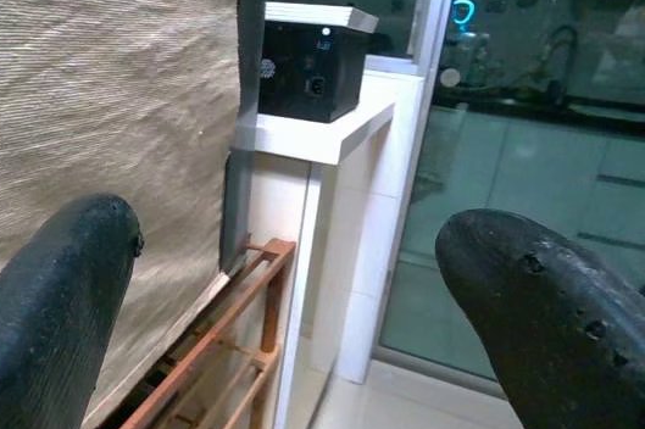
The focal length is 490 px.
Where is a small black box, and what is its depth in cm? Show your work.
Location: (312, 62)
Endpoints: (307, 120), (317, 24)
Span in pixels = √((317 − 307)² + (120 − 24)²) = 97 px
Real span ≈ 13.3 cm
Distance = focal length × real span ÷ span in pixels = 490 × 13.3 ÷ 97 = 67.2 cm
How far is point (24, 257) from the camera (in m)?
0.070
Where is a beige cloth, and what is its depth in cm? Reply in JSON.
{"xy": [50, 37], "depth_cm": 23.6}
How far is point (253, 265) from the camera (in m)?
0.626
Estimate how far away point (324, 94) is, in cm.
70.0
